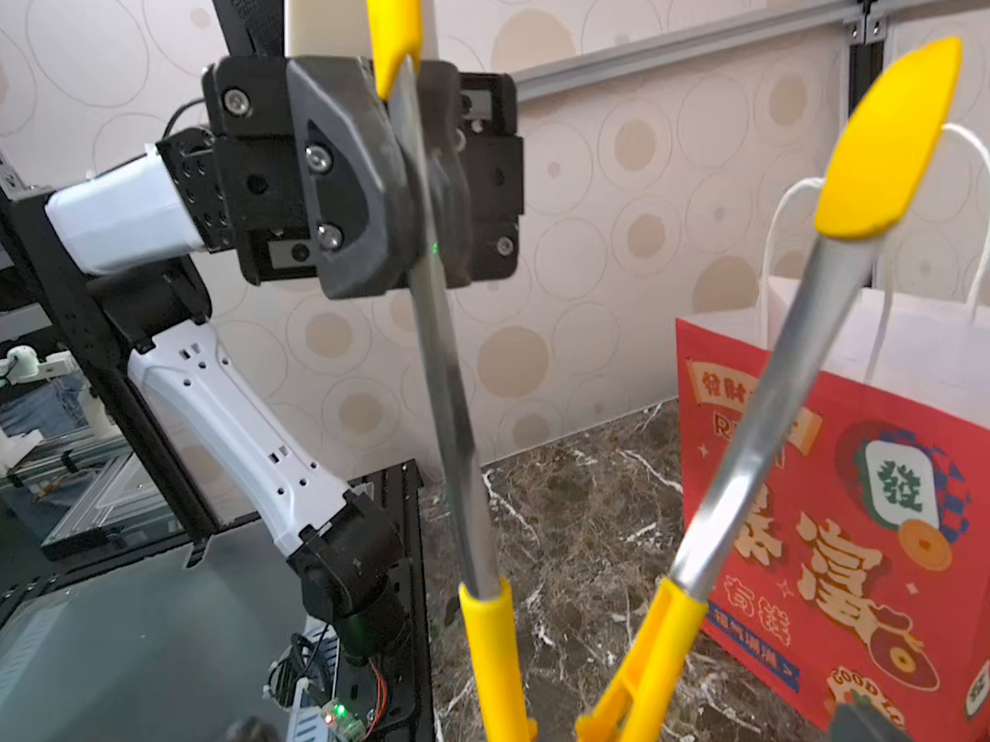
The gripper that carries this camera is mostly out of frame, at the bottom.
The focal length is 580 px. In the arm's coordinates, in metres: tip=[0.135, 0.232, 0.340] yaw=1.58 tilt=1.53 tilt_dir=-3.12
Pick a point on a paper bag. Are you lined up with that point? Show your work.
Paper bag: pixel (880, 523)
Where the gripper would land if it went straight down: below the image
Gap right in the image: about 0.149 m
Gap up in the image: about 0.186 m
Image right, in the arm's axes = (cos(yaw), sin(yaw)) = (cos(1.58), sin(1.58)) = (-0.009, 1.000)
Image up, in the arm's axes = (-sin(yaw), cos(yaw)) = (-1.000, -0.009)
Move = gap right * image right + gap up * image up = 0.149 * (-0.009, 1.000) + 0.186 * (-1.000, -0.009) = (-0.187, 0.147) m
Target = tip + move = (0.135, 0.232) + (-0.187, 0.147) = (-0.052, 0.379) m
Length of the move = sqrt((-0.187)^2 + 0.147^2) = 0.238 m
Lined up (within 0.02 m)? 0.238 >= 0.02, so no
